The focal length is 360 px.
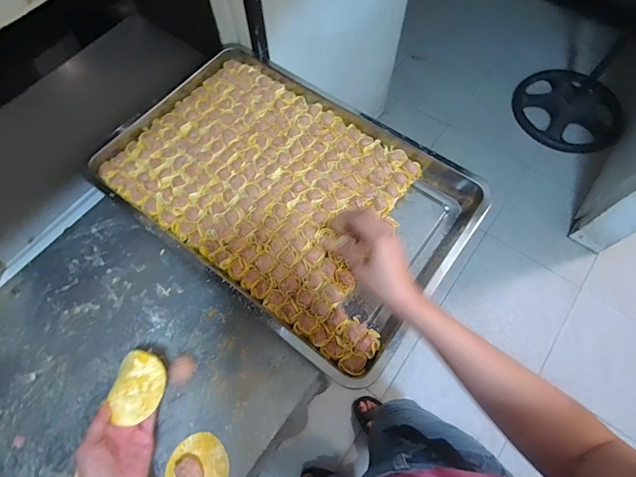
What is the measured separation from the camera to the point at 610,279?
1438 mm

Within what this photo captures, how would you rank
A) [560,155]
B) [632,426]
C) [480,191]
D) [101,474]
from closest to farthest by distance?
[101,474] < [480,191] < [632,426] < [560,155]

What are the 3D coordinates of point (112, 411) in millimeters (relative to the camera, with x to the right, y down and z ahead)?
(-246, 206, 427)

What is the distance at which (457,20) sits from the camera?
5.549 ft

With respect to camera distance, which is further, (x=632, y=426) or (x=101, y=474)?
(x=632, y=426)

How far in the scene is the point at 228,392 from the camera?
0.504m

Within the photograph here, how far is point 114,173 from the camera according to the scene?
23.86 inches

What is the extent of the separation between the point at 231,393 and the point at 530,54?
1927 millimetres

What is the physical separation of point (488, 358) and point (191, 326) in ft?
1.320

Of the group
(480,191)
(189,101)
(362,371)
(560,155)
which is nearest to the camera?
(362,371)

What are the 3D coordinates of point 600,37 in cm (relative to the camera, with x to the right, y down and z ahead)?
(136.7, -97.1, 174.7)

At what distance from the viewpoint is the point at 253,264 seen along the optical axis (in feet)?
1.786

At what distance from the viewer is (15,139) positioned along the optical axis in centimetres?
88.2

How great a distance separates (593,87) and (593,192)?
22.72 inches

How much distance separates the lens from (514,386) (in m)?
0.350

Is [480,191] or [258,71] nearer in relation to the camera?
[480,191]

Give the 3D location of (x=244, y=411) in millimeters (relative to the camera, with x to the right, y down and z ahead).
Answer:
(-101, 238, 492)

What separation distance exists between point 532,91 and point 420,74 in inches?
20.96

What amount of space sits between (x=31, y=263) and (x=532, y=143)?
5.864ft

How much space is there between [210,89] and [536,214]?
1325 mm

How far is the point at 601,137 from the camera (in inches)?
61.24

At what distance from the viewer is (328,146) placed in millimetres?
630

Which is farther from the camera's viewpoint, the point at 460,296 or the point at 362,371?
the point at 460,296
